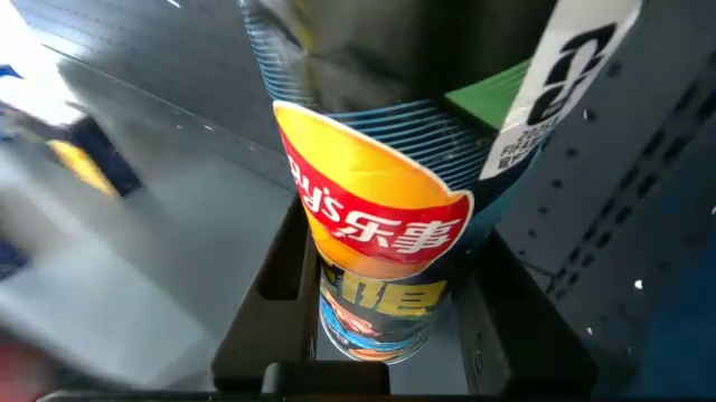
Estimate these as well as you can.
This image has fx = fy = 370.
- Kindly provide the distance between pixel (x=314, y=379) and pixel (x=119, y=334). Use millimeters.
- 371 mm
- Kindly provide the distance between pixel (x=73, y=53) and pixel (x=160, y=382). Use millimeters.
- 598 mm
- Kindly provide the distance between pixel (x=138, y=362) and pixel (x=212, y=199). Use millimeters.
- 199 mm
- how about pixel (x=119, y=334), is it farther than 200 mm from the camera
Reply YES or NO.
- YES
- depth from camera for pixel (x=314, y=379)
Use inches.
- 2.5 in
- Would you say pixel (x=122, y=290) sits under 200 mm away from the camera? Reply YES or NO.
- NO
